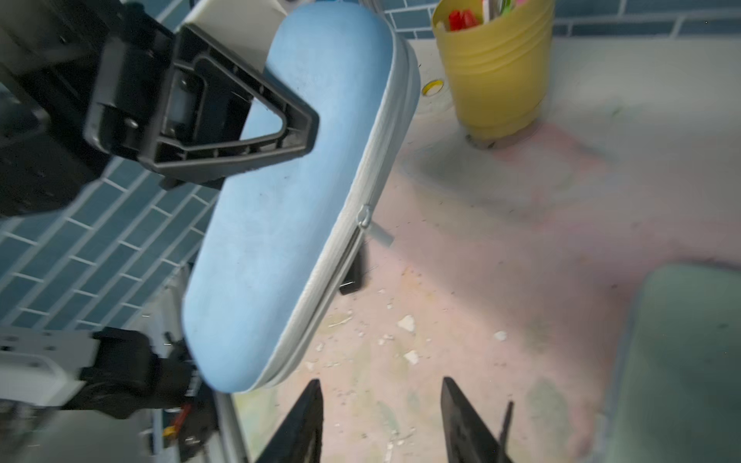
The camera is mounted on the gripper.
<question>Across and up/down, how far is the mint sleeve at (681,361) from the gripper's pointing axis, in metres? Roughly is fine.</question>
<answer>Right by 0.21 metres and down by 0.06 metres</answer>
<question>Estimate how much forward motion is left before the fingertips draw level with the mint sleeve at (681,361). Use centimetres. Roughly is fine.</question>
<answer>~6 centimetres</answer>
